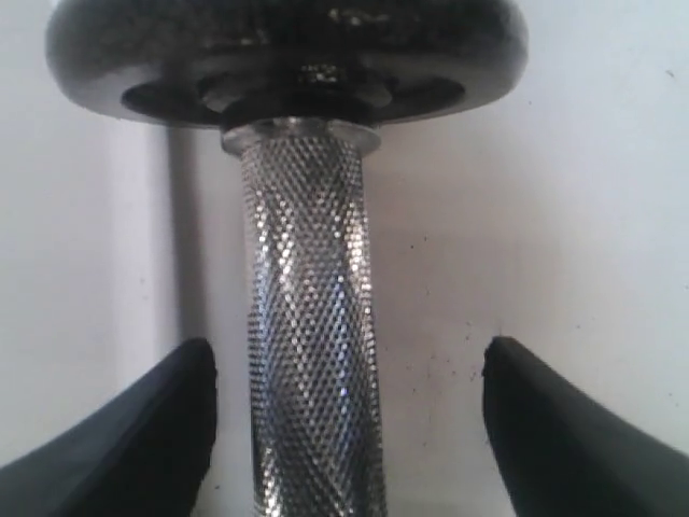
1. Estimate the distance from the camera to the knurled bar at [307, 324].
0.097 metres
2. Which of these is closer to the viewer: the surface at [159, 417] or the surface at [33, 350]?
The surface at [159, 417]
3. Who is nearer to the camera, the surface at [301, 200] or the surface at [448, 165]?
The surface at [301, 200]
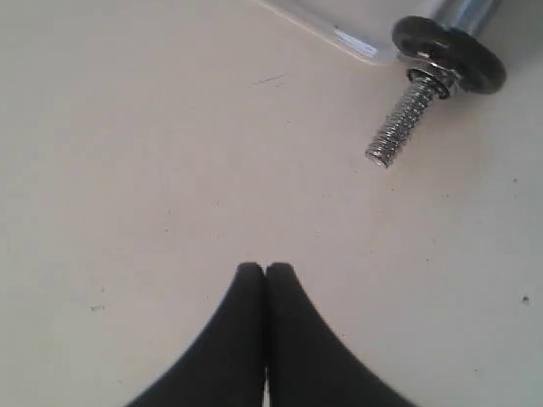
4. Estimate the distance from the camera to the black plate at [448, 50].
0.331 metres
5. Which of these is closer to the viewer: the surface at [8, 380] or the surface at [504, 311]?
The surface at [504, 311]
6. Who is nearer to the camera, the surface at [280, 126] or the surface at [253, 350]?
The surface at [253, 350]
